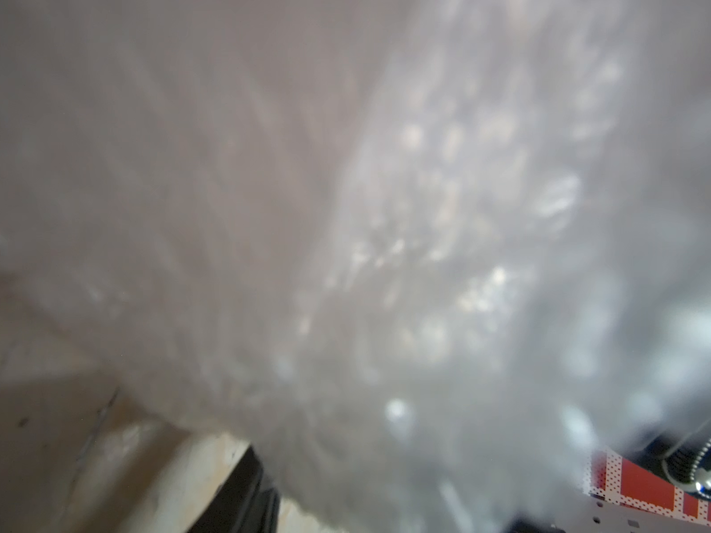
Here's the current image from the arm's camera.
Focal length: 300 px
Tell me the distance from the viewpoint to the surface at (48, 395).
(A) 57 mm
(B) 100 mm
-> (A)
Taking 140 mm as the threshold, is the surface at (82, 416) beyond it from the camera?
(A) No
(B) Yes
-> (A)
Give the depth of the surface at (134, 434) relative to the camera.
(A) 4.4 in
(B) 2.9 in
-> (B)
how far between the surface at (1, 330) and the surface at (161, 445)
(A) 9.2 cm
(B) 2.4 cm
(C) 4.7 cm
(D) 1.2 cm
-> (C)
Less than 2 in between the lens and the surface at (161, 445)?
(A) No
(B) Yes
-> (A)
